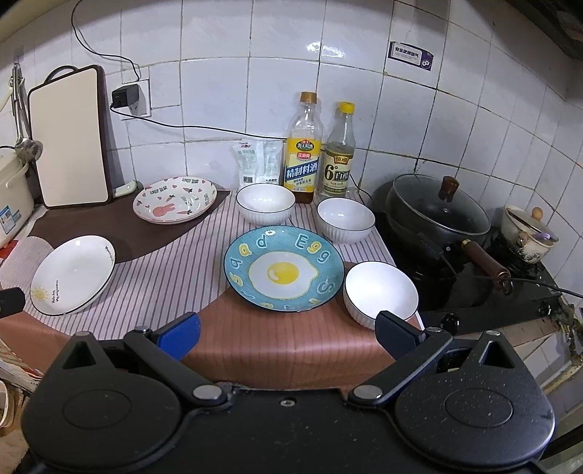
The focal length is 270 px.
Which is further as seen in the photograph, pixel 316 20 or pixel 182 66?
pixel 182 66

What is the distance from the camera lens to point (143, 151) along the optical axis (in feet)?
1.886

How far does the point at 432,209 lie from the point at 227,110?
48.6cm

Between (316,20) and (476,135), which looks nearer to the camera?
(316,20)

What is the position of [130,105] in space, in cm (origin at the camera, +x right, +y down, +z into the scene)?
(-36.4, -34.2, 48.5)

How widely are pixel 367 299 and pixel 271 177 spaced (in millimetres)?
362

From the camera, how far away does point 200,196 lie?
61.1 cm

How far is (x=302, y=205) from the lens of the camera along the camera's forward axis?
0.631 metres

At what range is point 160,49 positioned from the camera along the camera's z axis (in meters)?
0.415

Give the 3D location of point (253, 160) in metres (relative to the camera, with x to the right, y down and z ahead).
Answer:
(-0.078, -0.208, 0.592)

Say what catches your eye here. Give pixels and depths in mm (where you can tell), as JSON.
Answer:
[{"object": "egg plate", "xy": [283, 268], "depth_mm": 466}, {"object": "black pan", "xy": [437, 212], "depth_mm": 472}, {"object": "small enamel pot", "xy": [527, 232]}]

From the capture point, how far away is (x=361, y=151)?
2.063 feet

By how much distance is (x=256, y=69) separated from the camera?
1.570 ft

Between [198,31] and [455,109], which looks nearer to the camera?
[198,31]

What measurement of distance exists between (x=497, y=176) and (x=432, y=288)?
0.526 metres

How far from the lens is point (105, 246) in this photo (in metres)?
0.438

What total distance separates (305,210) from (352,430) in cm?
58.9

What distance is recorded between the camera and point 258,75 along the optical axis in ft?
1.606
